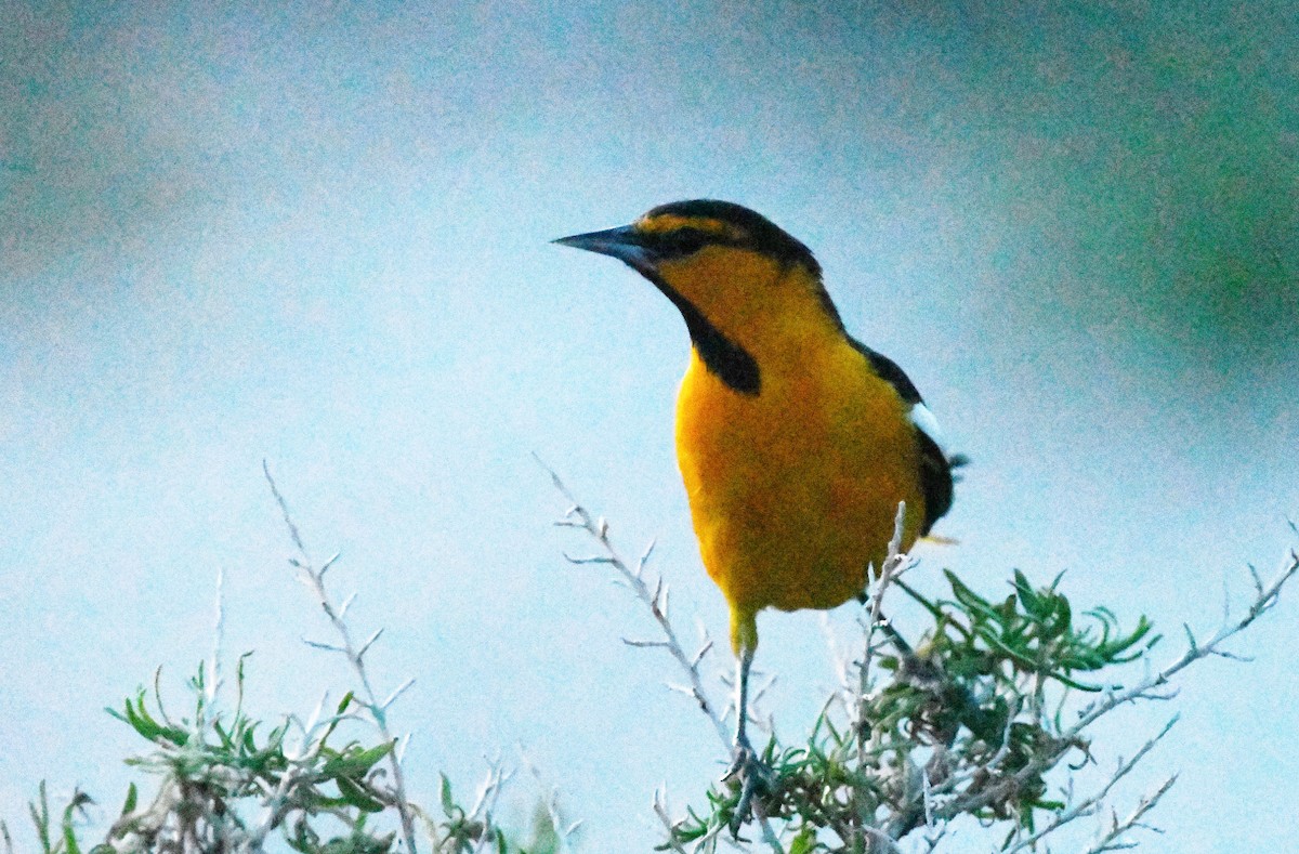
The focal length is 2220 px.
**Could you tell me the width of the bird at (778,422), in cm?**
6.1 cm

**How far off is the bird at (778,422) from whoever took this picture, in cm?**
55.5 cm

